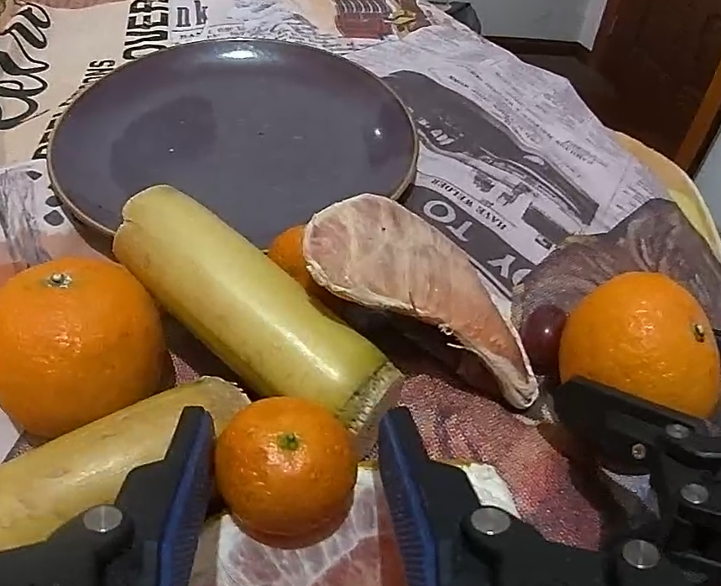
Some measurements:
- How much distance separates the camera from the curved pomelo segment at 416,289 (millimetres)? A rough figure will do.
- 159mm.
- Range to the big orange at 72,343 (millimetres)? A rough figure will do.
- 127mm.
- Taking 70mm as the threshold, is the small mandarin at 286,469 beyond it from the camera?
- Yep.
